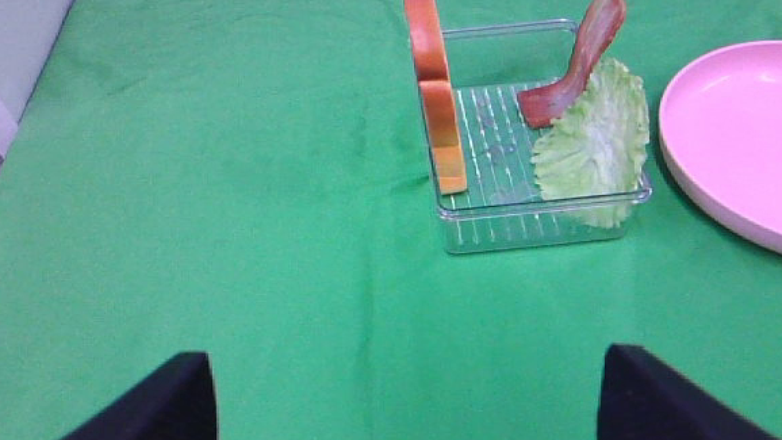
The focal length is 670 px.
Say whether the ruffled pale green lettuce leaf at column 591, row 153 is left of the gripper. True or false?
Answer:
False
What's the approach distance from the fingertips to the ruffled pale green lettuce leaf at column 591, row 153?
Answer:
35.6 cm
